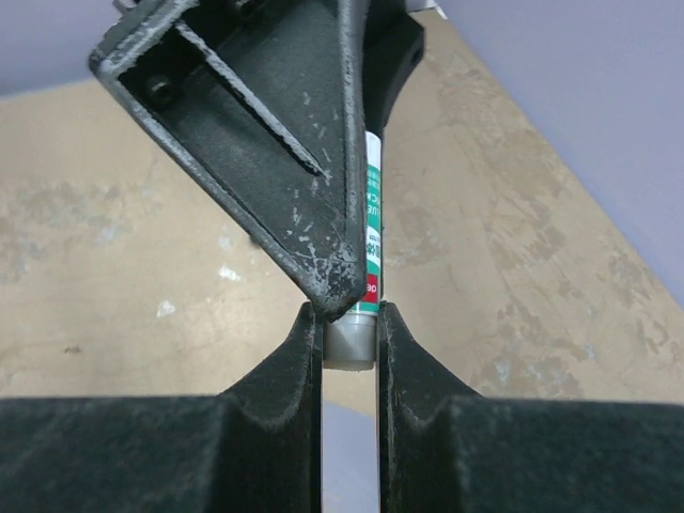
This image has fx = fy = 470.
which farther the spot at pixel 71,352 vs the spot at pixel 278,40 - the spot at pixel 71,352
depth of the spot at pixel 171,191 - 53 centimeters
the spot at pixel 315,269 depth estimate - 12 centimeters
the spot at pixel 193,121 z-depth - 12 centimeters
the spot at pixel 562,295 depth (from camera) - 51 centimeters
the spot at pixel 28,200 depth value - 51 centimeters
